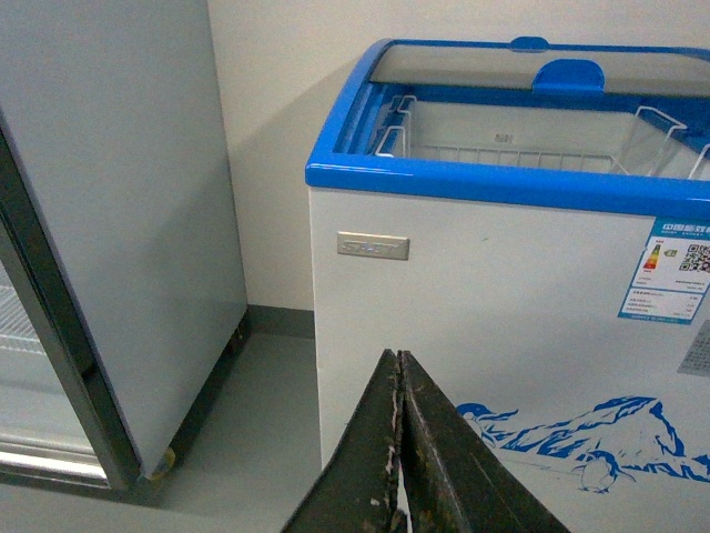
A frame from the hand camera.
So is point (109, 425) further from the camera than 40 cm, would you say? Yes.
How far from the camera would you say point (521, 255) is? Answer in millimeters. The depth is 415 mm.
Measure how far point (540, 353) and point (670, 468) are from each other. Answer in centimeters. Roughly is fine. approx 24 cm
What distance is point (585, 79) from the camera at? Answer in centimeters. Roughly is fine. Close to 52 cm.
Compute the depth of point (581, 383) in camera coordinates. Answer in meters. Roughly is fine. Maybe 0.48 m.
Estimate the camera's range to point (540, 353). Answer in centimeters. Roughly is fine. Depth: 47 cm.
